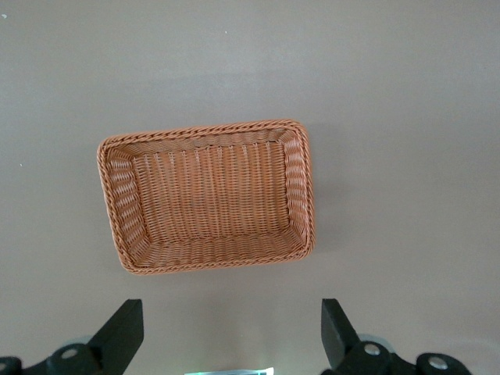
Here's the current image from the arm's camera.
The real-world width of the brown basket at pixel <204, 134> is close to 24.2 centimeters.
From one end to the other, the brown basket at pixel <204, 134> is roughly 34.5 centimeters.
